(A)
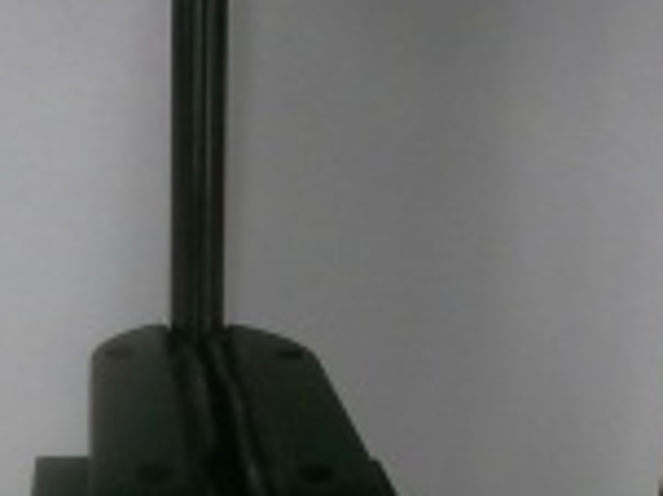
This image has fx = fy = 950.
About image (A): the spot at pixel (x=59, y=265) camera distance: 15.6 cm.
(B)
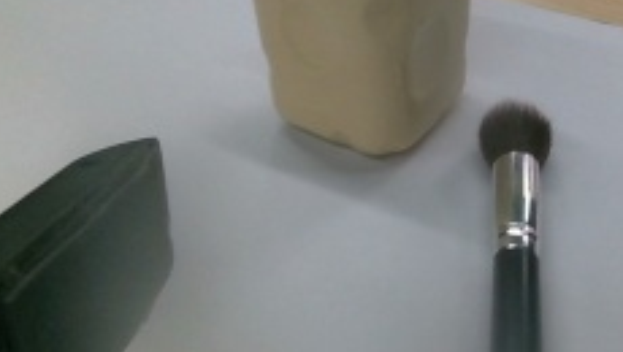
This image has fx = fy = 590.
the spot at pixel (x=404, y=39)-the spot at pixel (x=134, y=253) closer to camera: The spot at pixel (x=134, y=253).
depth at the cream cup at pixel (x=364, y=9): 22.1 cm.
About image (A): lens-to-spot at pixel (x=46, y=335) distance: 15.4 cm.
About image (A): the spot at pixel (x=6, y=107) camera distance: 15.5 cm.
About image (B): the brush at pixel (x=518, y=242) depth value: 20.8 cm.
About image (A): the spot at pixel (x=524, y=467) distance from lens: 18.1 cm.
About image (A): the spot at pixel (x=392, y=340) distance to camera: 17.5 cm.
